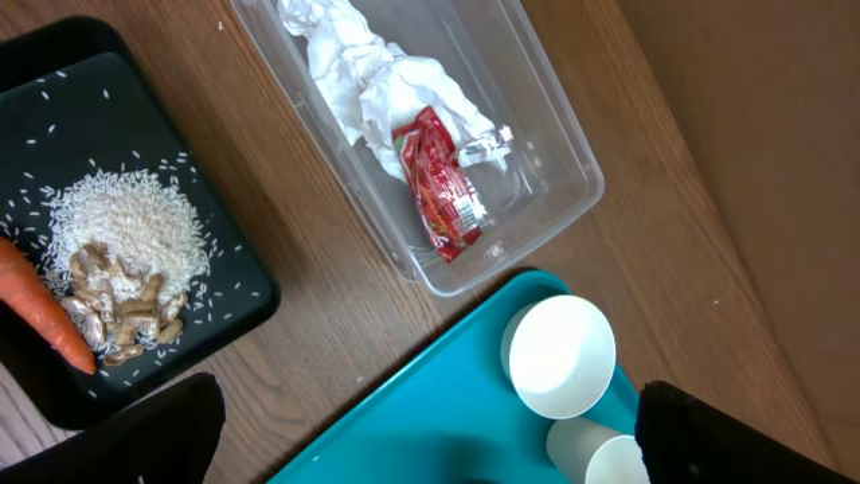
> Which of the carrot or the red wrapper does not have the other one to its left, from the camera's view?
the carrot
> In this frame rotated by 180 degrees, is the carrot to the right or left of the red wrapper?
right
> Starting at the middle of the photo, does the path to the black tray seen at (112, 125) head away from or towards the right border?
away from
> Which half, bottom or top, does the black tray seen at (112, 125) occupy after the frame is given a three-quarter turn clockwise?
bottom
